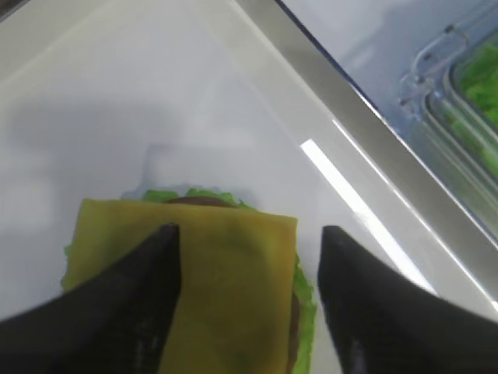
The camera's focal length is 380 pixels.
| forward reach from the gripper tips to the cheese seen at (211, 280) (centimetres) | 1.1 |
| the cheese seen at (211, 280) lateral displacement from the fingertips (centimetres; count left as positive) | +1.4 |
